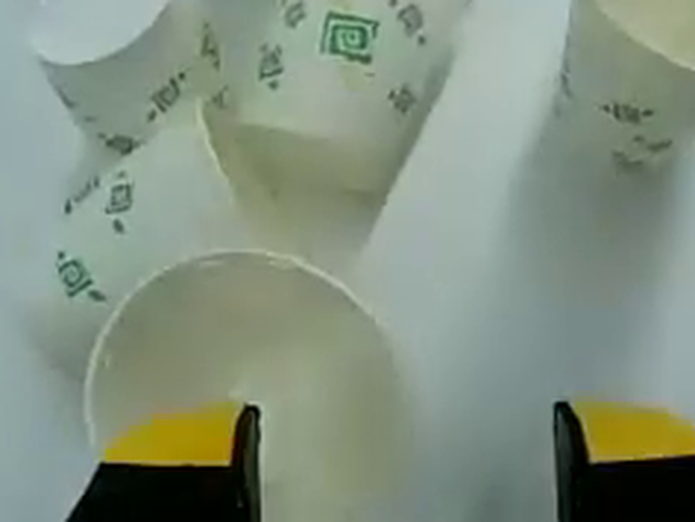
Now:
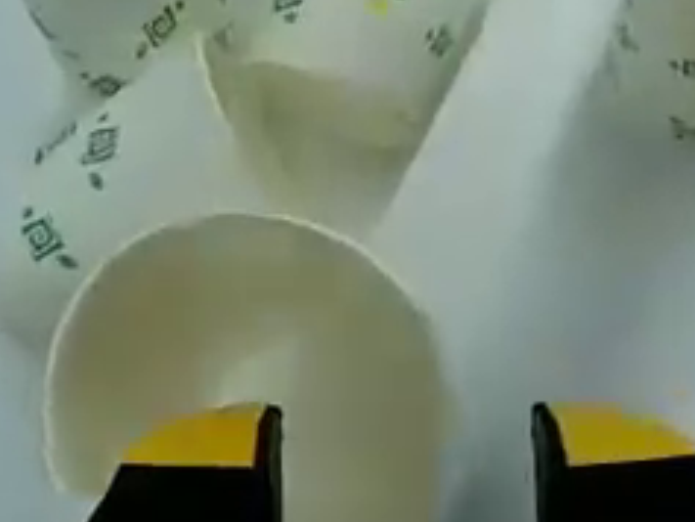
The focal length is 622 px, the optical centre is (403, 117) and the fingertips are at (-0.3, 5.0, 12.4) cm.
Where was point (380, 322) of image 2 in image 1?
[358, 344]
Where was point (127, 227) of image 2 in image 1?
[145, 266]
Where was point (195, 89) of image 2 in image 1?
[197, 152]
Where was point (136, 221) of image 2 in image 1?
[152, 261]
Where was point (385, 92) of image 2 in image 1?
[357, 146]
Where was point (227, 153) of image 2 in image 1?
[225, 202]
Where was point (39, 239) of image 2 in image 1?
[72, 277]
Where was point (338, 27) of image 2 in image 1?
[314, 93]
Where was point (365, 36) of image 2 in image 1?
[337, 100]
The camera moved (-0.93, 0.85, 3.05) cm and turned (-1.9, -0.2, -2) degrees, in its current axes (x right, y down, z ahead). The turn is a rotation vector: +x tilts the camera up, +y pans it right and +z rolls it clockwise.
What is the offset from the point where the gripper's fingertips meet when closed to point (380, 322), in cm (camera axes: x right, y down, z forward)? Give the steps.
In image 1: (358, 344)
Lens distortion: too large to triangulate
Depth by eye ≈ 12.1 cm
Right of the camera = (x − centre x) × depth / focal length = (380 − 403) × 12.1 / 622 = -0.4 cm
Down from the camera = (y − centre y) × depth / focal length = (322 − 117) × 12.1 / 622 = 4.0 cm
From the fingertips = (right, down, depth) − fingertips = (-0.4, 4.0, 12.1) − (-0.3, 5.0, 12.4) = (-0.1, -1.0, -0.3) cm
Between the fingers? yes
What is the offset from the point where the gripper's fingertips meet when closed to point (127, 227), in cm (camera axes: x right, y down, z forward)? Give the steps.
In image 1: (145, 266)
Lens distortion: too large to triangulate
Depth by eye ≈ 13.0 cm
Right of the camera ≈ -6.3 cm
Down from the camera ≈ 2.5 cm
From the fingertips = (right, down, depth) − fingertips = (-6.3, 2.5, 13.0) − (-0.3, 5.0, 12.4) = (-6.0, -2.5, 0.6) cm
Between the fingers? no
